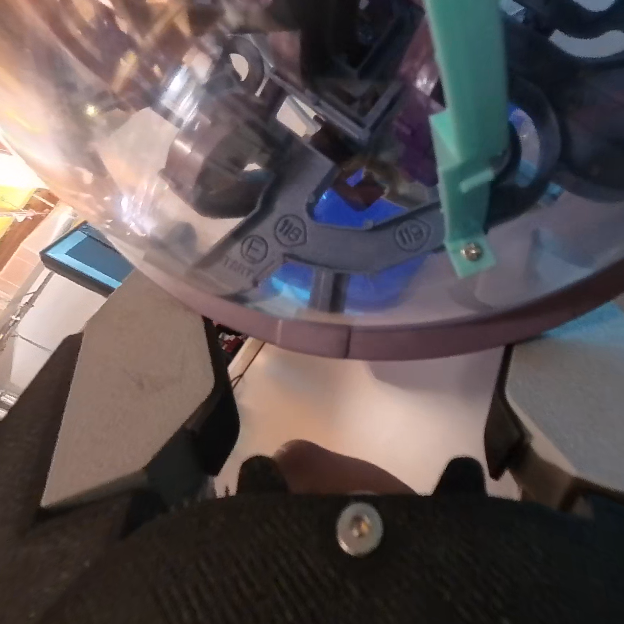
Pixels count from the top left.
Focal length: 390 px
Question: How far does the surface at (314, 48) lie from the point of view of this shot? Use millimetres.
Answer: It's about 58 mm away.

Question: depth of the surface at (6, 296)
Use millimetres.
Answer: Roughly 5302 mm from the viewpoint.

Question: Depth-wise, the surface at (593, 153) or the surface at (305, 346): which comes first?
Answer: The surface at (593, 153) is closer.

Question: I wonder if the surface at (439, 241) is further away from the camera than the surface at (15, 214).
Answer: No

Question: i need the depth for the surface at (330, 245)
Use millimetres.
Answer: It's roughly 76 mm from the lens.

Question: Q: distance between the surface at (15, 214) and the surface at (593, 153)? Use millimetres.
Answer: Looks like 5639 mm.

